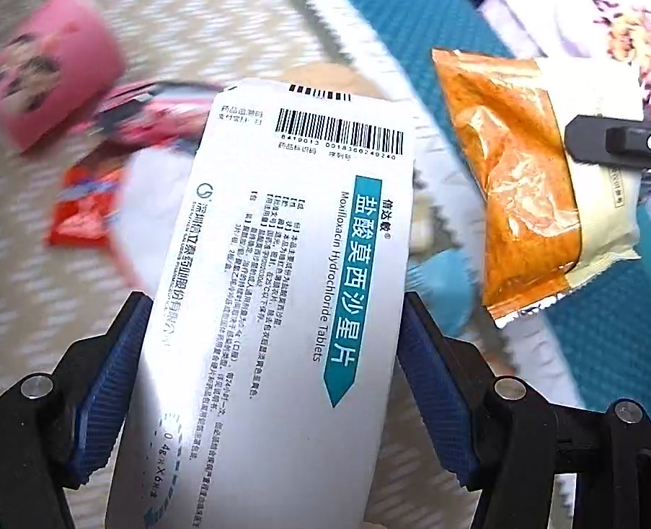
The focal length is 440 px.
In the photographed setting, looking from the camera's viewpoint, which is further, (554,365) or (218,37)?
(218,37)

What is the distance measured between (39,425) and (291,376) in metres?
0.056

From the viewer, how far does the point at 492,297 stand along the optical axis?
0.182 meters

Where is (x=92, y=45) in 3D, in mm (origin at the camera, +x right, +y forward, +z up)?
(-127, 197, 118)

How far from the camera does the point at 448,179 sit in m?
0.306

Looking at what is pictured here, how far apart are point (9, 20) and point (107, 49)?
15.3 cm

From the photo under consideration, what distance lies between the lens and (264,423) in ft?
0.315

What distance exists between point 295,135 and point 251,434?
0.252 ft

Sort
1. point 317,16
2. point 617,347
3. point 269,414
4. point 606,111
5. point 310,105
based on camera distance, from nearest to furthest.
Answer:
point 269,414 < point 310,105 < point 606,111 < point 617,347 < point 317,16

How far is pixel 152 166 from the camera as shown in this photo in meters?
0.191

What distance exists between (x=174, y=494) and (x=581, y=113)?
0.199 meters

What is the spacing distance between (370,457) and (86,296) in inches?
6.64

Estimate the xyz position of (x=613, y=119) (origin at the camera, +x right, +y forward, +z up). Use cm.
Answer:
(11.7, 14.2, 5.1)

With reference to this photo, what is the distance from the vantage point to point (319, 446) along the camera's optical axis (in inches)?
3.77

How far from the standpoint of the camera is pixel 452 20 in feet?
1.343

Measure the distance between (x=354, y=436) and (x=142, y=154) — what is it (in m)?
0.161

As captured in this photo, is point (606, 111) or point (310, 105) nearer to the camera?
point (310, 105)

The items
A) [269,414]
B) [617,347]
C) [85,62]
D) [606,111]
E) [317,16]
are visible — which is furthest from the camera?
[317,16]

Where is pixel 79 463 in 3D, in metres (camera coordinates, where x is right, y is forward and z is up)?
(-0.040, 0.062, -0.036)

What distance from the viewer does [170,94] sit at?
0.651 feet

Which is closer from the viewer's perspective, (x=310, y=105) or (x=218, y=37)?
(x=310, y=105)

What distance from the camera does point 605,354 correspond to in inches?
11.34

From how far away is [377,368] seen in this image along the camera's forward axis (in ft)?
0.335
